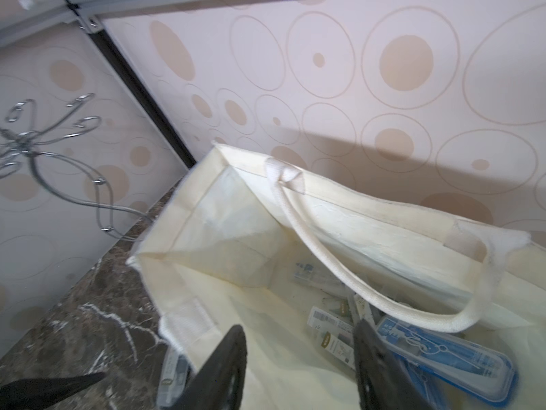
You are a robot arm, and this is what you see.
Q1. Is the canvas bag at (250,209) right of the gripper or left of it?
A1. Left.

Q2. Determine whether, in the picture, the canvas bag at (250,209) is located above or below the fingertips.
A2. Above.

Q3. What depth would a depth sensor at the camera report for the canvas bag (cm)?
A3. Approximately 33.7 cm.

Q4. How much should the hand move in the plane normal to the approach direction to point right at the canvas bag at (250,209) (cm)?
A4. Left 7.3 cm and down 7.0 cm.

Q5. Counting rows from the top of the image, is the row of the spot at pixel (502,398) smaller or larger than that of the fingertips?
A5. Larger.

